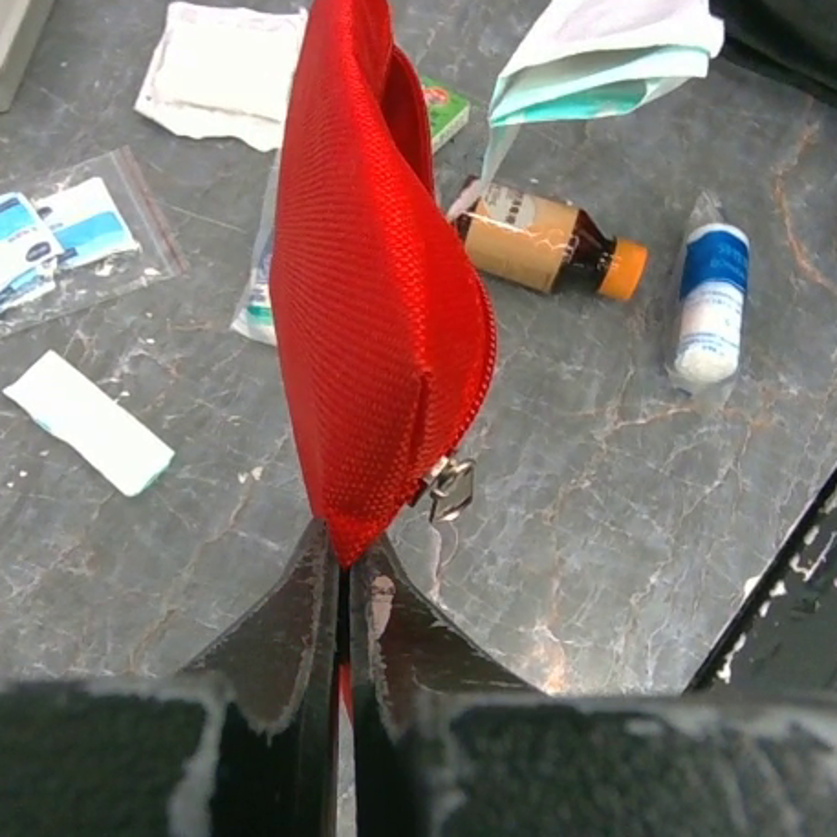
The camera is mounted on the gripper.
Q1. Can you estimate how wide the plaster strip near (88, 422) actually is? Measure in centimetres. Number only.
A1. 3.0

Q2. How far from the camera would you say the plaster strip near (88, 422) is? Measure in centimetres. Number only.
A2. 38.1

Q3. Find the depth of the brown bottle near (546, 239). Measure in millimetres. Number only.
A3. 386

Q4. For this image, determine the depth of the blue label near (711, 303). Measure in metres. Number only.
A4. 0.389

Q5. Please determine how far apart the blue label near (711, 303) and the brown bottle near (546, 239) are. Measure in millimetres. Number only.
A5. 88

